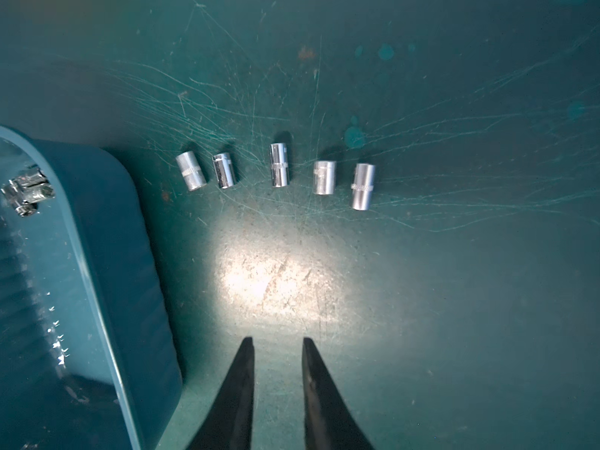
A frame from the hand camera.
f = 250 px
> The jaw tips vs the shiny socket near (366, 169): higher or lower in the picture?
Lower
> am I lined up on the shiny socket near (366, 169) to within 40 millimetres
No
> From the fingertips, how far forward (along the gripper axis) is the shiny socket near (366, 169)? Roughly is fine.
78 millimetres
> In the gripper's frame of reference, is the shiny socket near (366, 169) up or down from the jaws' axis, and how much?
47 millimetres up
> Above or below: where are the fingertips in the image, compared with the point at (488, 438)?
Above
